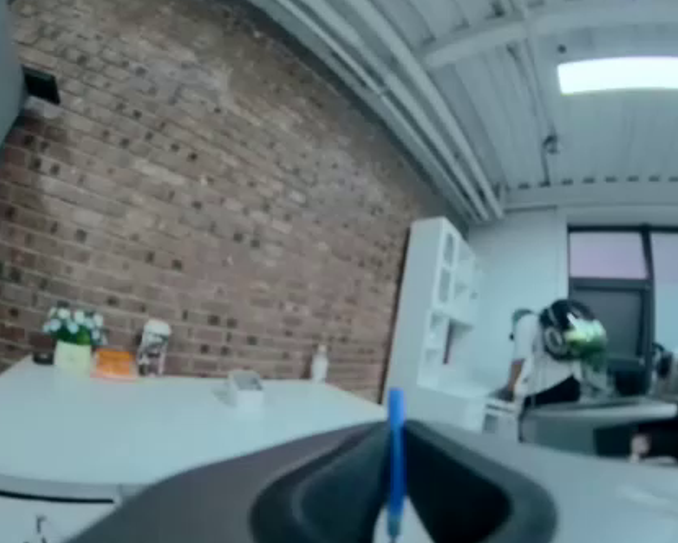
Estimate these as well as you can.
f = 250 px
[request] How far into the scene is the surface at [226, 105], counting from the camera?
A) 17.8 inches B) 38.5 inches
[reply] B
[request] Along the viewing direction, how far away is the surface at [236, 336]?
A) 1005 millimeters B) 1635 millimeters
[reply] A
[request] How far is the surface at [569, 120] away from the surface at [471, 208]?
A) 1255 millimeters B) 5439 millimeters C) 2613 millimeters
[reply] A
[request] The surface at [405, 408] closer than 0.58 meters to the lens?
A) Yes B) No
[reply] B
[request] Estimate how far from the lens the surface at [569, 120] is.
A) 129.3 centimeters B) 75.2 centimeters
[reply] A
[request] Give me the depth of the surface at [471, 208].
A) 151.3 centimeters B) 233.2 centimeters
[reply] B
